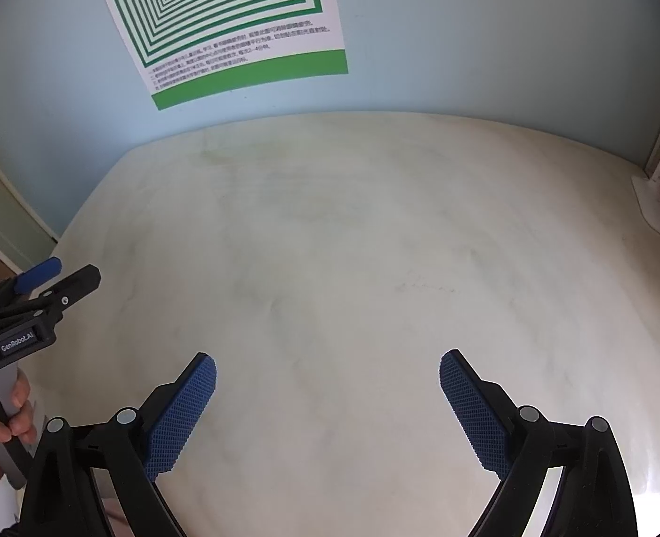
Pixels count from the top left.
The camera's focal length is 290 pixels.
Taking depth into account, what's the distance between point x=487, y=65 and point x=152, y=266? Give it in meters. Digits only.
Answer:
0.621
closer to camera: point x=463, y=434 or point x=407, y=197?
Answer:
point x=463, y=434
Is the gap between the camera and point x=535, y=419 smaller than 0.04m?
Answer:
No
Say how far point x=231, y=342 is from point x=308, y=387. Give it in meters. Digits only.
Answer:
0.092
Where along the depth axis is point x=231, y=342, counting from the camera? Give it in meters. Digits only.
Answer:
0.269
How far away from the viewer does point x=308, y=387 sit? Give it in meters. Digits only.
Answer:
0.235
From this vantage point, how far off is point x=152, y=266? Give it in meters. Digits only.
Answer:
0.349
What's the depth of point x=487, y=65 in this frame? Give it in meters. Digits only.
Answer:
0.347
